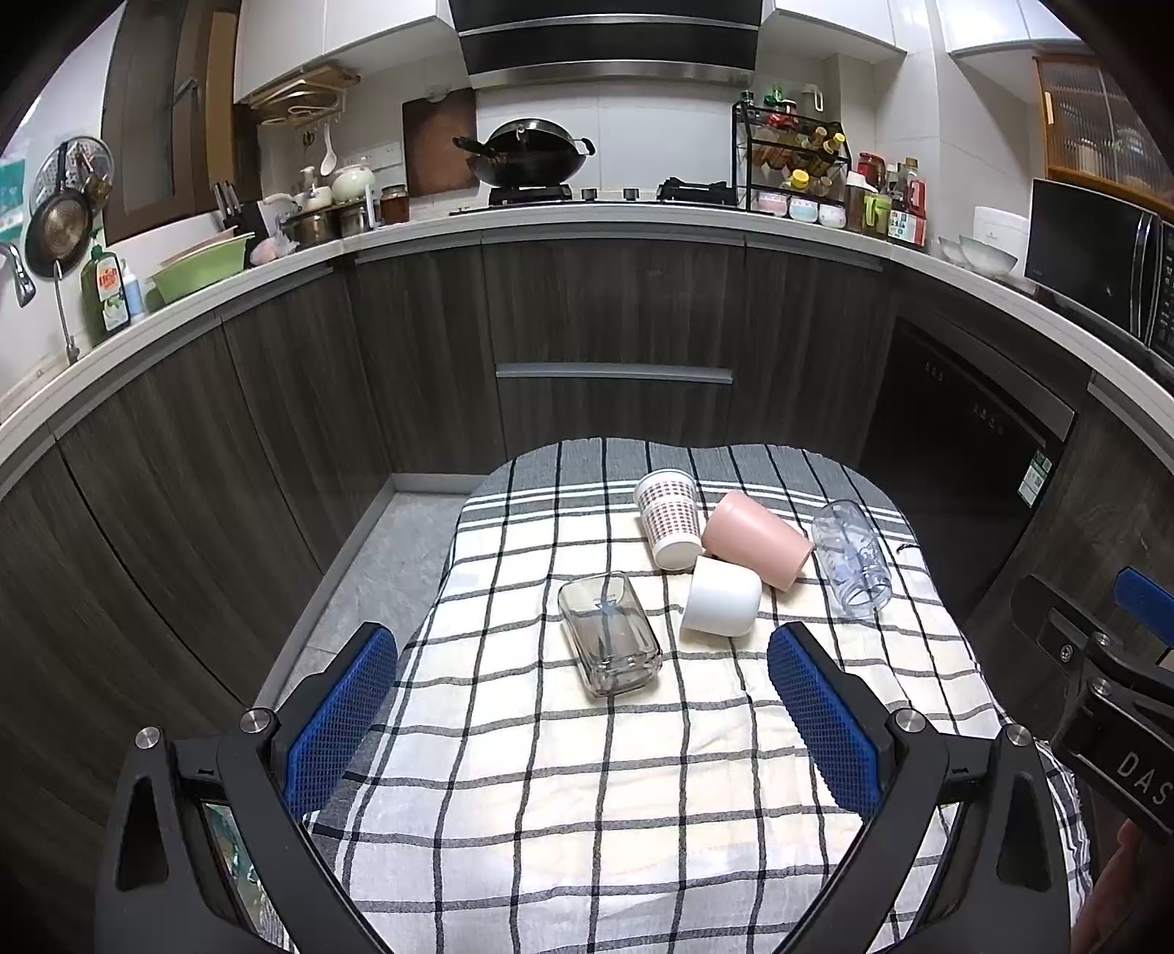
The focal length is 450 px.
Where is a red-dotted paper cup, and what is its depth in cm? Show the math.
Pixel: (666, 494)
Opposite edges: (664, 469), (671, 569)
Span in the image = sqrt((671 - 664)^2 + (569 - 469)^2) = 100 px
True span ≈ 10.9 cm
Distance = focal length * true span / span in the image = 450 * 10.9 / 100 = 49.0 cm
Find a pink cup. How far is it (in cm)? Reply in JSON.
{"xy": [743, 531], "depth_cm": 43.0}
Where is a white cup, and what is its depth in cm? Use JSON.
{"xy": [723, 601], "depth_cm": 36.5}
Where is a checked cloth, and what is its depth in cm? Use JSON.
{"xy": [503, 809], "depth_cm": 26.9}
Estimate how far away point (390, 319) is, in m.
1.027
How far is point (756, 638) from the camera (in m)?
0.392
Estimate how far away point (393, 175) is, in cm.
121.3
